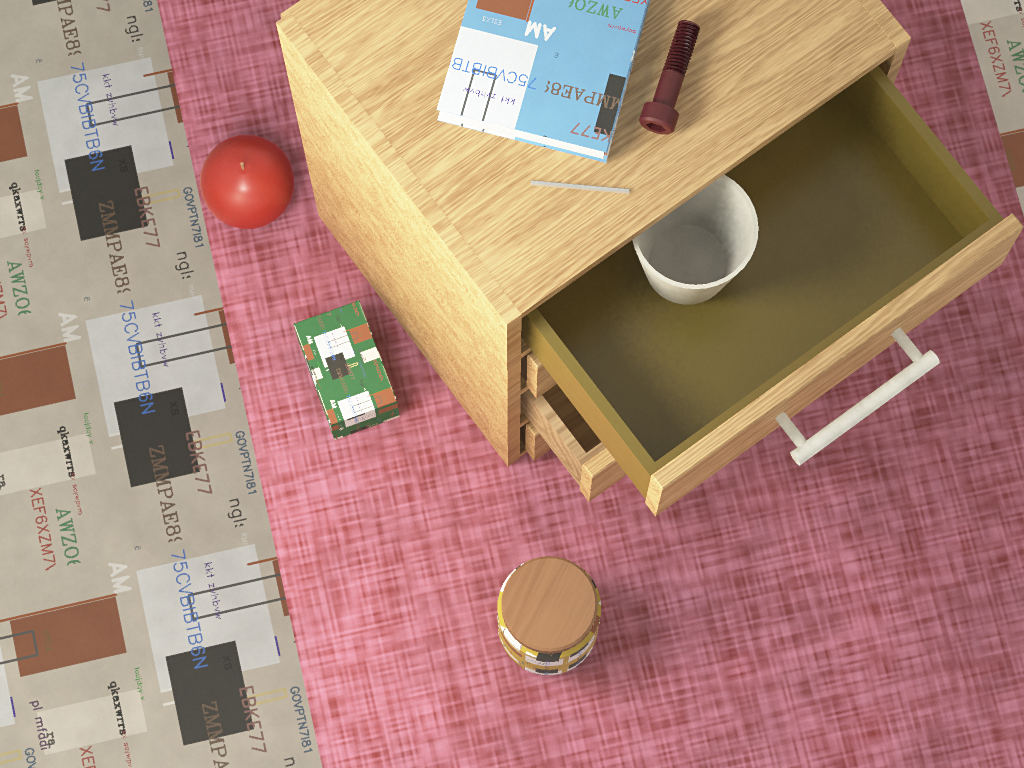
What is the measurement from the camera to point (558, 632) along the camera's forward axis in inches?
82.03

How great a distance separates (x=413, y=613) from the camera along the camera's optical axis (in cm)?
219.7

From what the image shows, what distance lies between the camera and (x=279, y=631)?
2.934 m

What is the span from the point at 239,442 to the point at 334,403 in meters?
0.817

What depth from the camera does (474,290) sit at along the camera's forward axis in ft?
6.047

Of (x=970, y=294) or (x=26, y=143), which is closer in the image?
(x=970, y=294)

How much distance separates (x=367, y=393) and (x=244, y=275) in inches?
6.48

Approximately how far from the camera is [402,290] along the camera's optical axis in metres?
2.130

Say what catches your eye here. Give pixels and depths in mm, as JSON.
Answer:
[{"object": "jar", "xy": [548, 615], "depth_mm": 2087}]

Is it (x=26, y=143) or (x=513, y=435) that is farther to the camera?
(x=26, y=143)

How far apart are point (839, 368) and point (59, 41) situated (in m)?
1.493

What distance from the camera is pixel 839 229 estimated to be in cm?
193.8

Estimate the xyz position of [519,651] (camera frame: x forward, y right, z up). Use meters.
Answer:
(2.109, 0.006, -0.205)

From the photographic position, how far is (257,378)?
224.6 centimetres

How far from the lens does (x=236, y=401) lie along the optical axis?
299.7 cm

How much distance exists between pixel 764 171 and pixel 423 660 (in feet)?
1.662

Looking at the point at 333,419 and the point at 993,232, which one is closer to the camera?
the point at 993,232

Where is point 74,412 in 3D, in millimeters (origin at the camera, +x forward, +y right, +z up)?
(2994, -476, -31)
